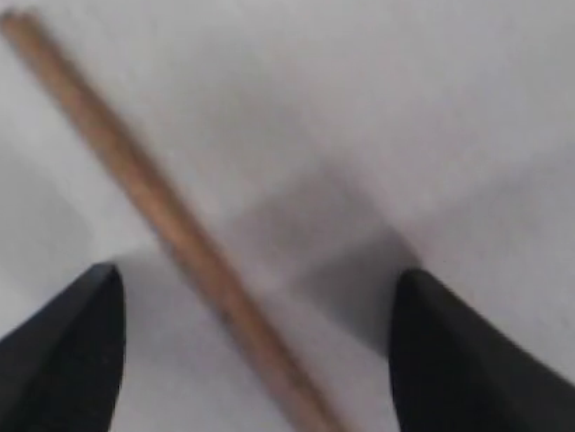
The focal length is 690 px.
Depth comparison of the point at (258, 392) and the point at (161, 58): the farther is the point at (258, 392).
The estimated distance from the point at (115, 349) to the point at (361, 171) is 4.9 centimeters.
The point at (209, 255) is at a depth of 11.9 centimeters.
